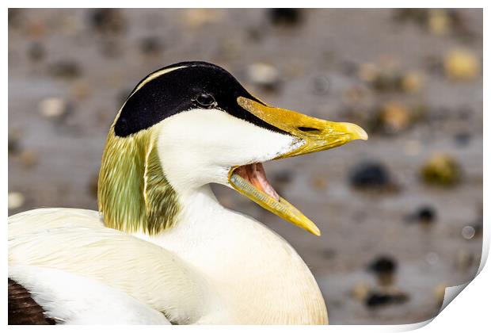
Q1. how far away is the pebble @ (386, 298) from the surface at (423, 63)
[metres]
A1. 0.142

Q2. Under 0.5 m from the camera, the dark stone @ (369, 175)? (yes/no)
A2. no

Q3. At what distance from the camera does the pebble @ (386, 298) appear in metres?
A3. 0.936

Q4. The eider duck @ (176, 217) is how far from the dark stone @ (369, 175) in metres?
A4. 0.180

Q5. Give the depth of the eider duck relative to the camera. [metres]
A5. 0.840

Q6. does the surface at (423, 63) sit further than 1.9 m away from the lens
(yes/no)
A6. no

